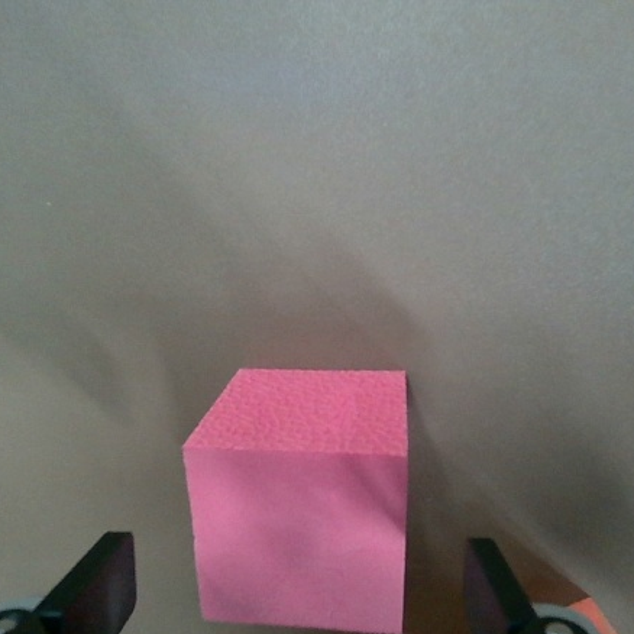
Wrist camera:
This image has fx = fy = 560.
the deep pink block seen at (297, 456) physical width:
5.8 cm
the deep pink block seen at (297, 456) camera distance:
14.7 cm
